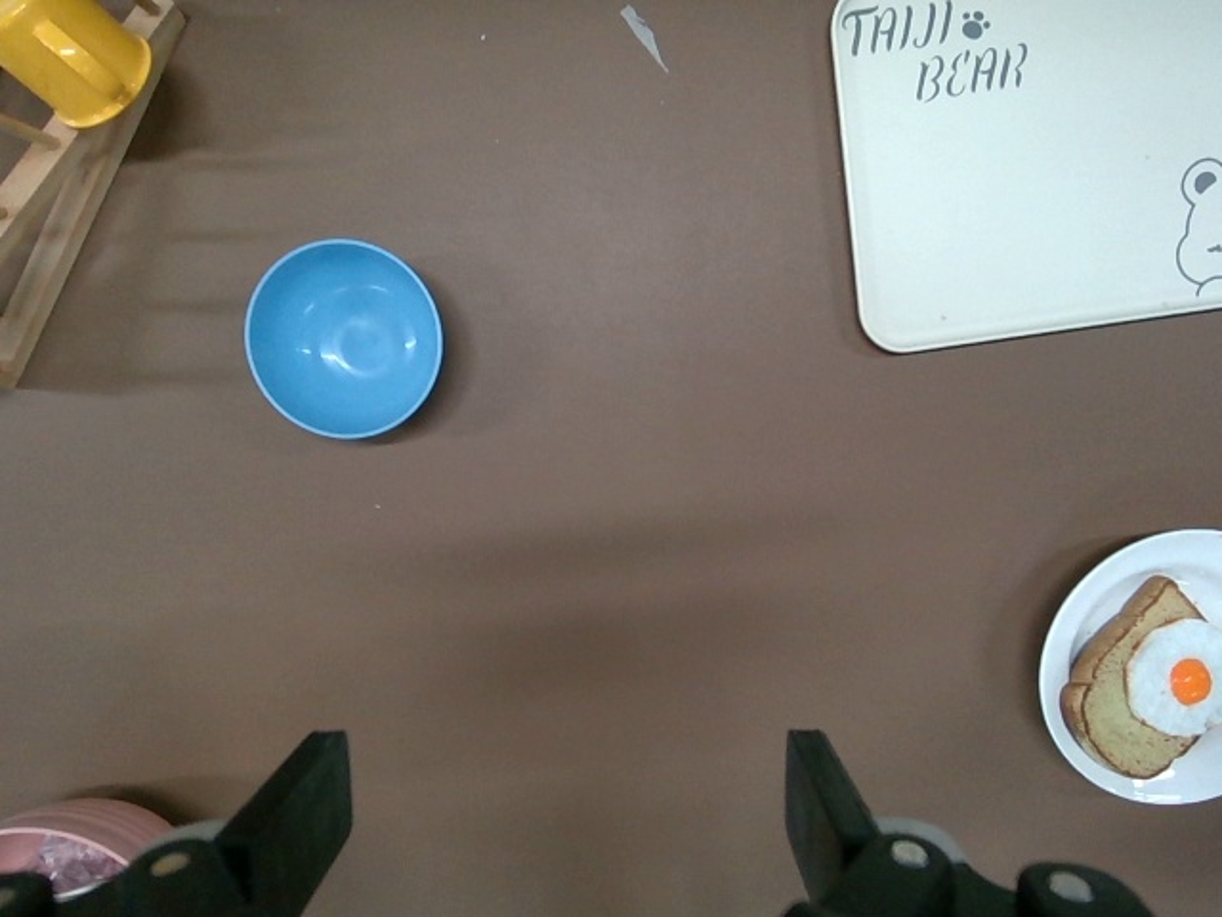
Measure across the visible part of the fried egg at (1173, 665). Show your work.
True span ~ 8.4 cm
Edges: (1173, 623), (1173, 734)
Span in the image = 734 - 623 = 111 px
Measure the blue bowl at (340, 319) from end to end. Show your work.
True span ~ 13.9 cm
Edges: (343, 239), (343, 438)
Span in the image = 438 - 239 = 199 px
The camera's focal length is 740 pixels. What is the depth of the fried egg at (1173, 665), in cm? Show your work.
Distance = focal length * true span / span in the image = 740 * 8.4 / 111 = 56.0 cm
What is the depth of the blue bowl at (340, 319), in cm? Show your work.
Distance = focal length * true span / span in the image = 740 * 13.9 / 199 = 51.7 cm
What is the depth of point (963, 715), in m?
0.596
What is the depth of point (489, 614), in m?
0.583
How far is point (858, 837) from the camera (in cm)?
11.3
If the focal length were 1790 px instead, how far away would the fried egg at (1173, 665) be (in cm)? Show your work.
Distance = focal length * true span / span in the image = 1790 * 8.4 / 111 = 135.5 cm
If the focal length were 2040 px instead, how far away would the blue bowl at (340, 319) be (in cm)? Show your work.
Distance = focal length * true span / span in the image = 2040 * 13.9 / 199 = 142.5 cm
